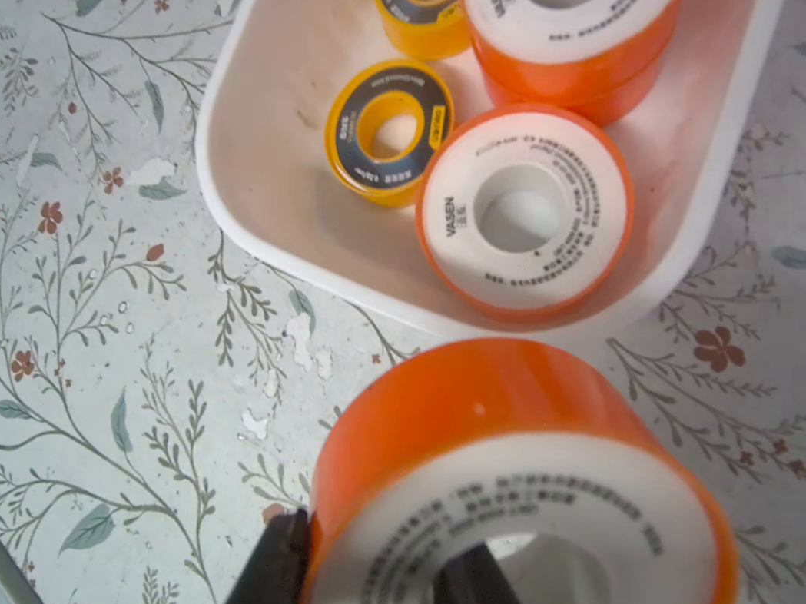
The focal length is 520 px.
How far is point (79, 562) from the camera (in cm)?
24.0
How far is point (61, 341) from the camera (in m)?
0.28
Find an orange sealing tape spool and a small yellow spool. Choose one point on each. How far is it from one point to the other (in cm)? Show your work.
Orange sealing tape spool: pixel (526, 200), depth ~ 19.1 cm
Small yellow spool: pixel (419, 5), depth ~ 22.2 cm
Gap in the image plane ~ 8.9 cm
Depth gap = 22.2 - 19.1 = 3.1 cm
Distance = sqrt(gap in the image plane**2 + depth gap**2) = sqrt(8.9**2 + 3.1**2) = 9.4 cm
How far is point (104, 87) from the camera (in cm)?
30.9
